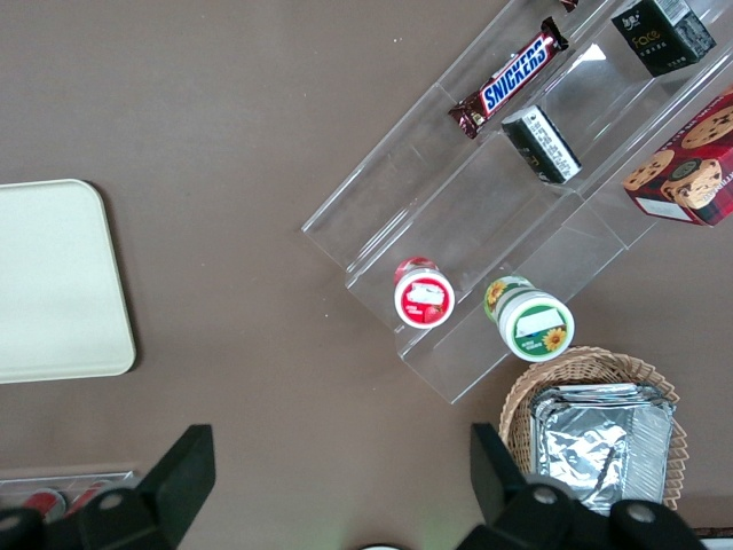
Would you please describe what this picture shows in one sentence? A black gripper is above a brownish-grey surface with a pale tray, a clear stepped rack holding a Snickers bar, boxes and two round tubs, and a wicker basket containing a shiny silver package.
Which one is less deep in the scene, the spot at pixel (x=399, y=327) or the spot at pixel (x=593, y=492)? Closer: the spot at pixel (x=399, y=327)
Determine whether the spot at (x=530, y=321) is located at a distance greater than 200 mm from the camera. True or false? True
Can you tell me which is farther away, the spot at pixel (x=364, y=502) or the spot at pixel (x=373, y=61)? The spot at pixel (x=364, y=502) is deeper.
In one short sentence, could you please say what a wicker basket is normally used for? It is normally used for holding or carrying items.
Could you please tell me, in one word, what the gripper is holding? Nothing
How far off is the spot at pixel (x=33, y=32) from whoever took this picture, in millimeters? That's 513 mm.
